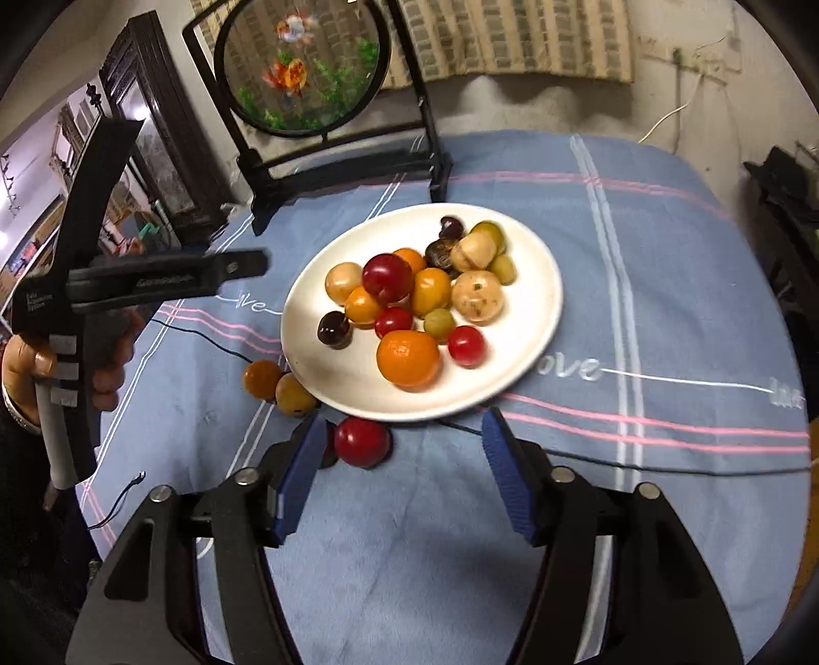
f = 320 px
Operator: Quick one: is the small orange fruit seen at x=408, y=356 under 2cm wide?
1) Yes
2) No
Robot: 2)
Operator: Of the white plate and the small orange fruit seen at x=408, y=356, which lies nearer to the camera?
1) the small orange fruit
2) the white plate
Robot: 1)
